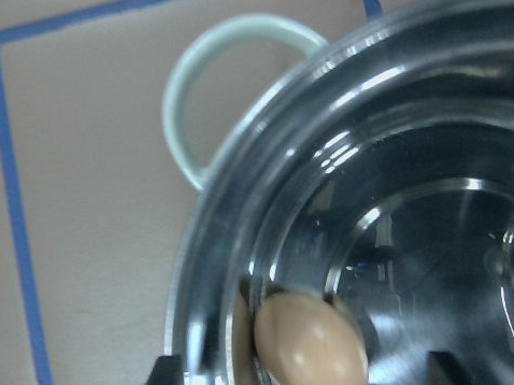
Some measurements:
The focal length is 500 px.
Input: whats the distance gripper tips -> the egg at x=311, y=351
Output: approx. 5.9 centimeters
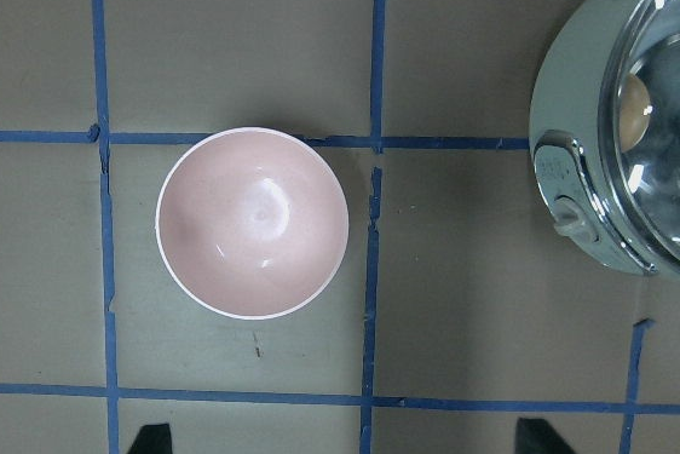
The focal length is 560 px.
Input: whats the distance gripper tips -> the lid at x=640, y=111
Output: approx. 36.7 centimeters
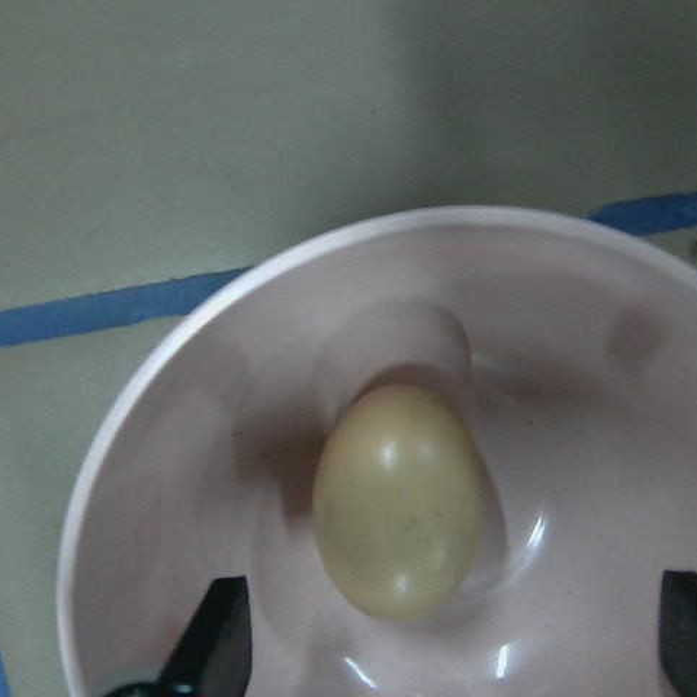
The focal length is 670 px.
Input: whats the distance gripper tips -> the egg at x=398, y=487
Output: approx. 2.9 centimeters
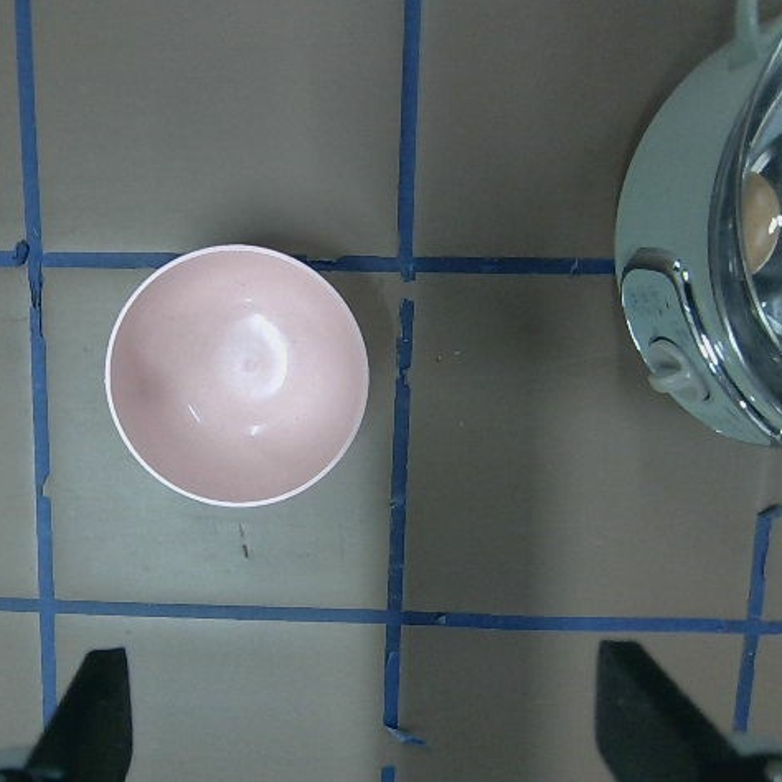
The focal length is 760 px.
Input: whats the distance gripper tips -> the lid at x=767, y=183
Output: approx. 38.7 centimeters
